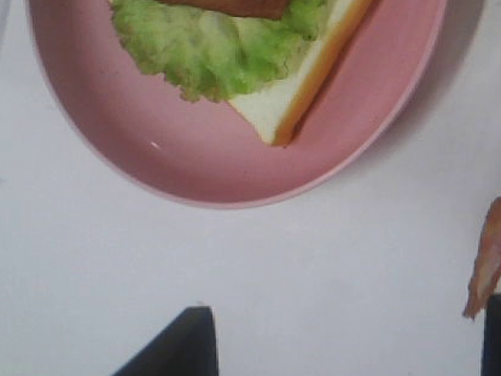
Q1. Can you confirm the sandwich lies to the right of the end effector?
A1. No.

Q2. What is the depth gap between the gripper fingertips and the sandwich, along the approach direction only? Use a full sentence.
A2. Only counting the approach direction, the sandwich is forward of the fingertip plane by 16.8cm.

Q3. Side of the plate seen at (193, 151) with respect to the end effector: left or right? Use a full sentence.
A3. Compared with the jaws, the plate is off to the left.

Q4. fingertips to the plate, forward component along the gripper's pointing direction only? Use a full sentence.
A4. The gripper's remaining advance to be level with the plate is 18.5cm.

